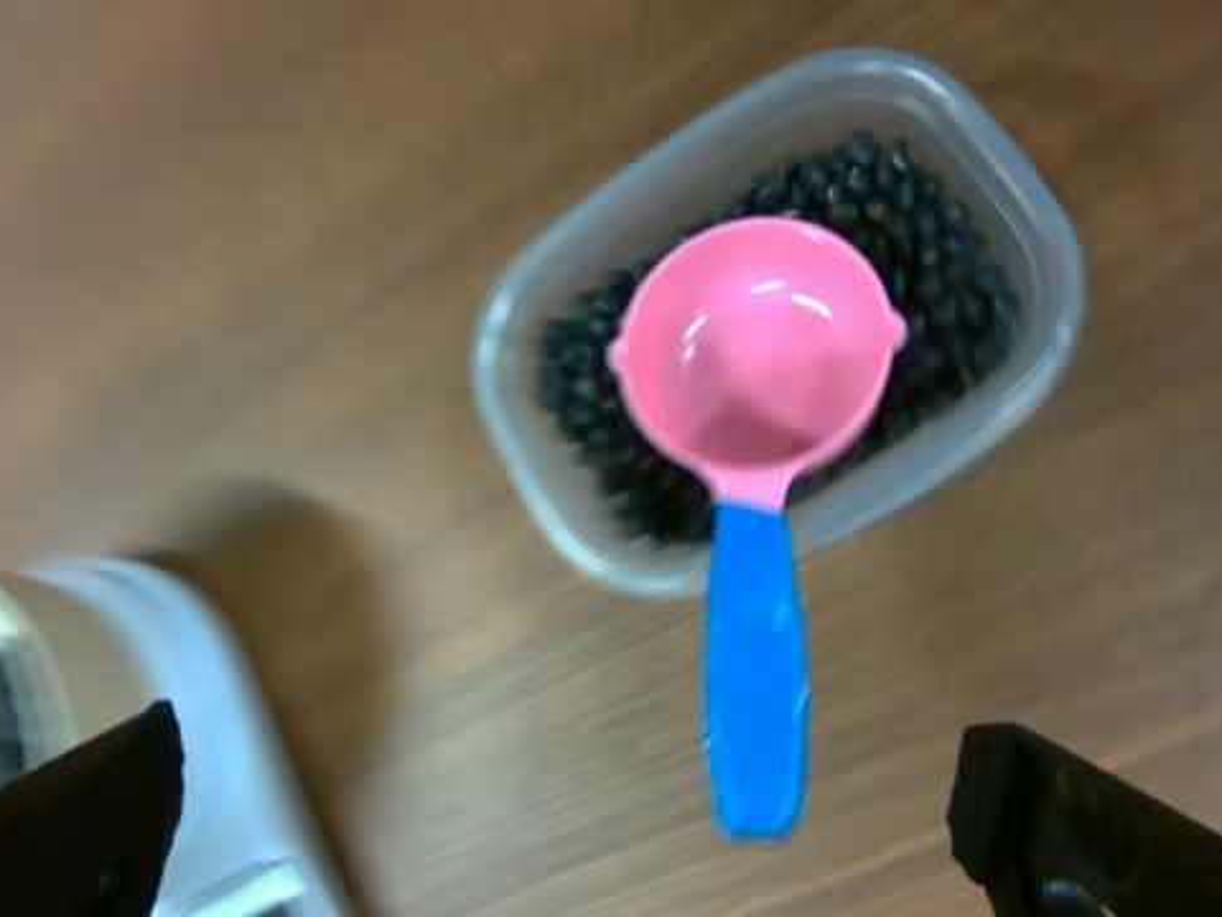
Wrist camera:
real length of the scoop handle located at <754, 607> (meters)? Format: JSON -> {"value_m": 0.081}
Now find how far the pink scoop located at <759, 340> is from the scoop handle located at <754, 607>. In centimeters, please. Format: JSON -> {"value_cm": 8.5}
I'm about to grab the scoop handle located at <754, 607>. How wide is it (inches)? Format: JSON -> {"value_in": 1.0}
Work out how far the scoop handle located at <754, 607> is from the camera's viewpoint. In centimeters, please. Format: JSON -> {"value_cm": 21.1}
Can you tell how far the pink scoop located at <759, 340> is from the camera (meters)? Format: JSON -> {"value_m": 0.251}
